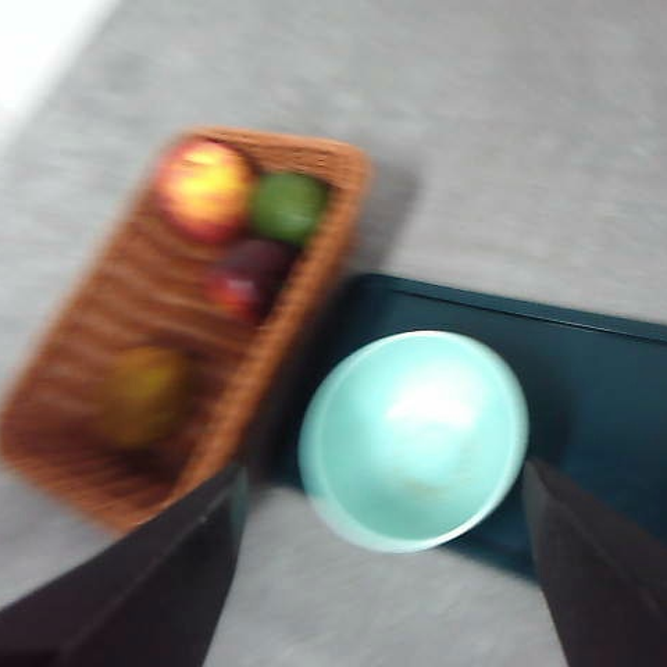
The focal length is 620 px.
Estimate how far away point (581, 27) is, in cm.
50.7
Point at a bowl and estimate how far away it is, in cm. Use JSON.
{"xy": [414, 439], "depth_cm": 39.7}
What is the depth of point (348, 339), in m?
0.449
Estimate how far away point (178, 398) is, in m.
0.438
